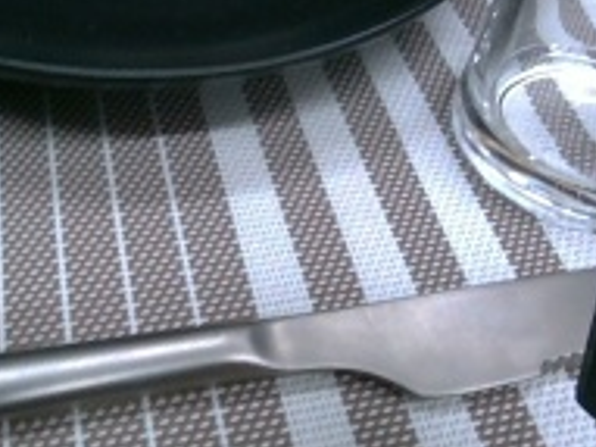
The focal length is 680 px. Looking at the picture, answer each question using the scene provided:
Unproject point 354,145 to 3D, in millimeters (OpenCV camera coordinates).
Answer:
(13, -18, 164)

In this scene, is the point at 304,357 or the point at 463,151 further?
the point at 463,151

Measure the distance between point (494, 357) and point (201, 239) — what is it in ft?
0.203

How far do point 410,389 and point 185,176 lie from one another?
6.6cm

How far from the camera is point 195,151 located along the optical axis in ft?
0.511

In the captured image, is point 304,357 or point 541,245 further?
point 541,245

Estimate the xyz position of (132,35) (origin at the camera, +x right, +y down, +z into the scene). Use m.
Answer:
(-0.040, -0.045, 0.160)

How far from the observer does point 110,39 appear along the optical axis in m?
0.156

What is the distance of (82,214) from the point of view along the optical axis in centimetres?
14.1

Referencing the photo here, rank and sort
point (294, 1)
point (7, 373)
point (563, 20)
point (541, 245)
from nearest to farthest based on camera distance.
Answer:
point (7, 373) < point (563, 20) < point (541, 245) < point (294, 1)

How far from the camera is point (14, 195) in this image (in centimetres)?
14.1

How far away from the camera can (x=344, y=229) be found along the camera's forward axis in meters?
0.149

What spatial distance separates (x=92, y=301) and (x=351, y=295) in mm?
52

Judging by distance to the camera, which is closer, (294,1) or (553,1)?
(553,1)

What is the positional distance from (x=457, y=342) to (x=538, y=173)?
43mm

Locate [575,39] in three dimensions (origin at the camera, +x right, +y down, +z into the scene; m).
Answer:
(0.050, -0.033, 0.133)

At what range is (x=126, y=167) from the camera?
150 millimetres

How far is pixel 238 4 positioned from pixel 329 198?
6.1 cm

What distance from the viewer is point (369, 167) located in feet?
0.529

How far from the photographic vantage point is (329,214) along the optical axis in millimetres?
151

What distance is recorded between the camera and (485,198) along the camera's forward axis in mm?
161

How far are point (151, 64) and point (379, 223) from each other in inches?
2.35

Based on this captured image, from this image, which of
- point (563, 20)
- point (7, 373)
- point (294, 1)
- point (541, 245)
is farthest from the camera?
point (294, 1)
